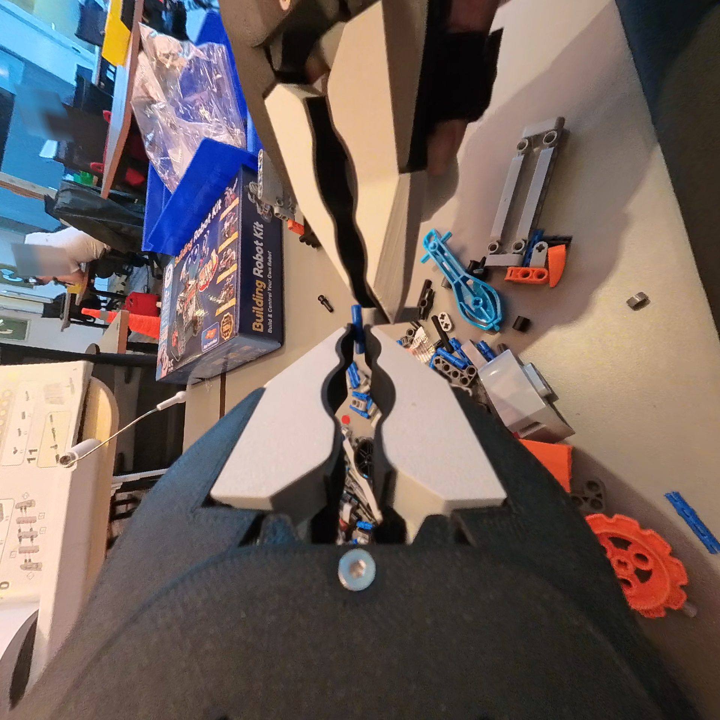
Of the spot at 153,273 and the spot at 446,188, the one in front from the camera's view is the spot at 446,188.
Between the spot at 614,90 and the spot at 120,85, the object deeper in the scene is the spot at 120,85.
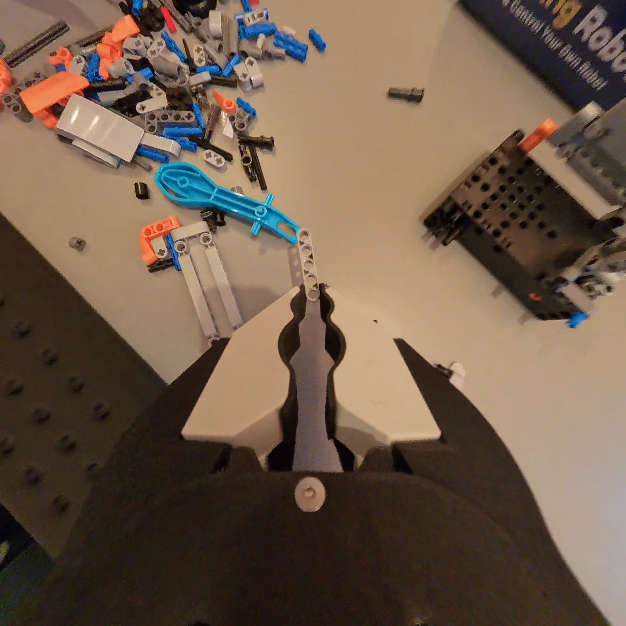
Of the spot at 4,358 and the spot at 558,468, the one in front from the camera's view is the spot at 4,358.
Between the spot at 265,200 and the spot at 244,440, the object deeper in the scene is the spot at 265,200.
